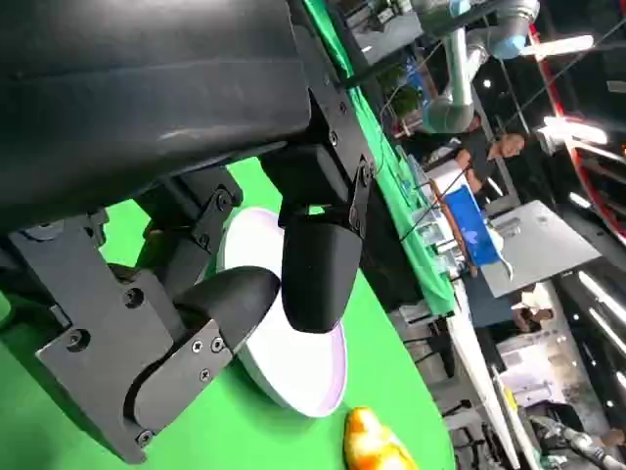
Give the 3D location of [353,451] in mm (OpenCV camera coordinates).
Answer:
(33, 203, 359)

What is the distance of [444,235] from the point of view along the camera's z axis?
3.446 ft

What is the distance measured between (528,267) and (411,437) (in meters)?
0.984

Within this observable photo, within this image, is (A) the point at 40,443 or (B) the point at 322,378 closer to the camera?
(A) the point at 40,443

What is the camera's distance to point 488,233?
3.616ft

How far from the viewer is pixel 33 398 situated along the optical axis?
0.157m

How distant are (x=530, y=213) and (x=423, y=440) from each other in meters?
1.298

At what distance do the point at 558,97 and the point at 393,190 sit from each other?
5028 mm

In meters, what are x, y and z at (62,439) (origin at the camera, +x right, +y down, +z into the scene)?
(-0.108, 0.085, 0.160)

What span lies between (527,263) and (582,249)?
173mm

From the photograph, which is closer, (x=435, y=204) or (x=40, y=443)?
(x=40, y=443)

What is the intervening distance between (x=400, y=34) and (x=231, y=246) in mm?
1542

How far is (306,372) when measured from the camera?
35.3 cm

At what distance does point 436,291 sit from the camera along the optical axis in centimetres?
104.1

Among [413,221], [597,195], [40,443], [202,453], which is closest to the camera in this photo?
[40,443]

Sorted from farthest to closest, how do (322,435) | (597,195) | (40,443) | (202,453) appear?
(597,195) → (322,435) → (202,453) → (40,443)

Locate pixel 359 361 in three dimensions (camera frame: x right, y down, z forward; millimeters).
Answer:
(53, 162, 495)

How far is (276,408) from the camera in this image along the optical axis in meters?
0.300

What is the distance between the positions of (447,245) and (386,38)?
0.977 m

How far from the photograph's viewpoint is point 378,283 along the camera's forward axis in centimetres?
107.8

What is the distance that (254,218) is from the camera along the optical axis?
373mm

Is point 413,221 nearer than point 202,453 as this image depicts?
No

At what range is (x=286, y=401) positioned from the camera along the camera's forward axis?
276 mm
